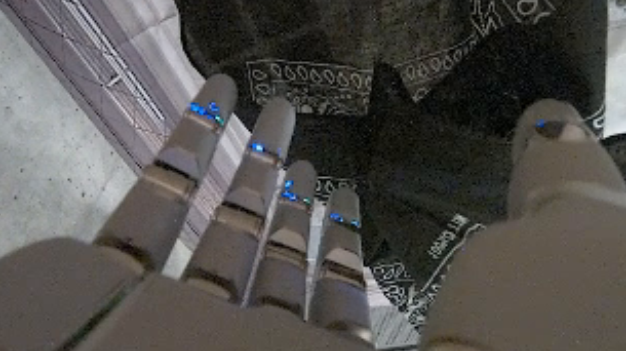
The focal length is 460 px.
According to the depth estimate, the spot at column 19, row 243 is 63.4 cm from the camera.
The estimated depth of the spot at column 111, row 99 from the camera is 65.4 cm.
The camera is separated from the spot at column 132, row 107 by 66.6 cm.
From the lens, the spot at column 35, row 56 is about 74.0 cm away.
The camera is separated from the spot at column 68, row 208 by 73.8 cm.
